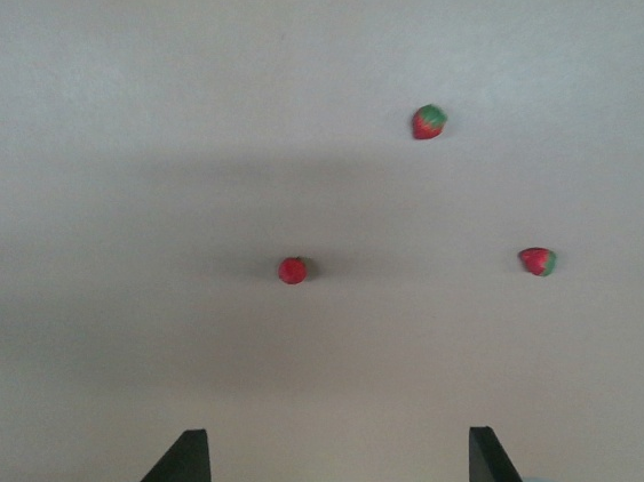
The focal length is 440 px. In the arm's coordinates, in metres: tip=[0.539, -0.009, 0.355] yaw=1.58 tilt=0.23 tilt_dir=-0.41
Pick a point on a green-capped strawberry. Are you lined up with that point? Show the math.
Green-capped strawberry: pixel (428, 122)
Where the gripper would land: (385, 224)
Error right in the picture ≈ 0.043 m
Error up in the picture ≈ 0.110 m
Picture right, in the arm's axes = (cos(yaw), sin(yaw)) = (cos(1.58), sin(1.58)) = (-0.009, 1.000)
Picture up, in the arm's axes = (-sin(yaw), cos(yaw)) = (-1.000, -0.009)
Move = error right × picture right + error up × picture up = 0.043 × (-0.009, 1.000) + 0.110 × (-1.000, -0.009) = (-0.110, 0.042) m
New position = tip + move = (0.539, -0.009) + (-0.110, 0.042) = (0.429, 0.033) m
Distance to move = √((-0.110)² + 0.042²) = 0.118 m
Lined up (within 0.02 m)? 0.118 ≥ 0.02, so no
